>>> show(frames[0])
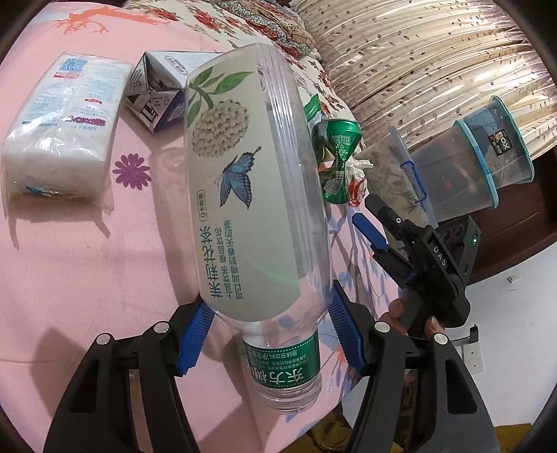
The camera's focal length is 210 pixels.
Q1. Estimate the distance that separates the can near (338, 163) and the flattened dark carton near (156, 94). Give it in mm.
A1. about 182 millimeters

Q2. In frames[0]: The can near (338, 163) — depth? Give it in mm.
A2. about 211 millimeters

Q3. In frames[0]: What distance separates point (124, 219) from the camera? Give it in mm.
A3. about 98 millimeters

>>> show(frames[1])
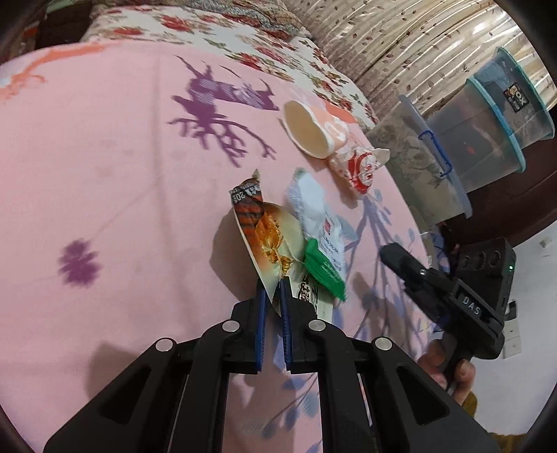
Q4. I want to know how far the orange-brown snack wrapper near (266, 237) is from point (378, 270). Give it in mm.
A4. about 191 millimeters

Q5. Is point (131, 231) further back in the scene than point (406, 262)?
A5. no

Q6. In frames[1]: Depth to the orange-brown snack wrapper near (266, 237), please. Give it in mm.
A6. about 118 millimeters

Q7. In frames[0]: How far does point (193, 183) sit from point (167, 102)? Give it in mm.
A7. about 70 millimeters

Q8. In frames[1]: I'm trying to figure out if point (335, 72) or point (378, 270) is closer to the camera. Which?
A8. point (378, 270)

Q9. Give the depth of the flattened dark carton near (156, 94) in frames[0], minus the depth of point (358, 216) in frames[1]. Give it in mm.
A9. -165 millimeters

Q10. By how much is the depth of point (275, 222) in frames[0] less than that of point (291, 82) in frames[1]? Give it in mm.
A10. 489 millimeters

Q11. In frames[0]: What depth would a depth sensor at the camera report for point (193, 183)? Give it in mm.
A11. about 87 millimeters

